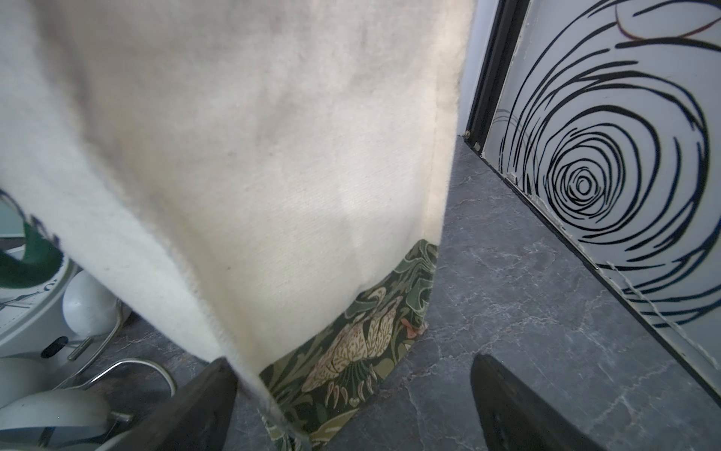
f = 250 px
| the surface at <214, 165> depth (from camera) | 0.066 m. |
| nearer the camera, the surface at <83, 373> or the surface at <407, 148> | The surface at <407, 148>. |
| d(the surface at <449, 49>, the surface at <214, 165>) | 0.109 m. |
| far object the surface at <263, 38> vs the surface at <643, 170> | The surface at <643, 170>. |
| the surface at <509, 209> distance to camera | 0.302 m. |
